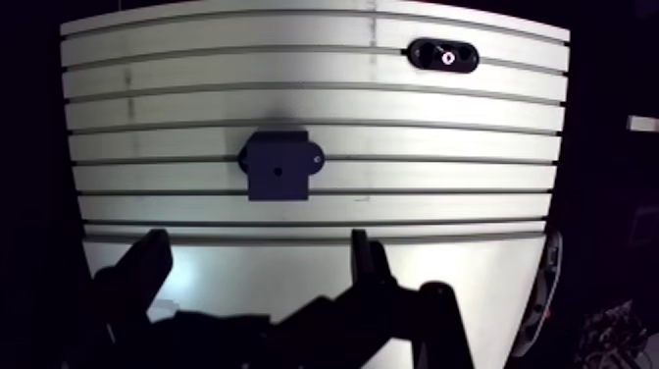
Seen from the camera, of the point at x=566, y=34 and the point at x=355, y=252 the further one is the point at x=566, y=34.
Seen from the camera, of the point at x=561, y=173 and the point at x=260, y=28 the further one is the point at x=561, y=173.
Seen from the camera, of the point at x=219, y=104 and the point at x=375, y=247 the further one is the point at x=219, y=104.
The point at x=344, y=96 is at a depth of 49.6 centimetres.
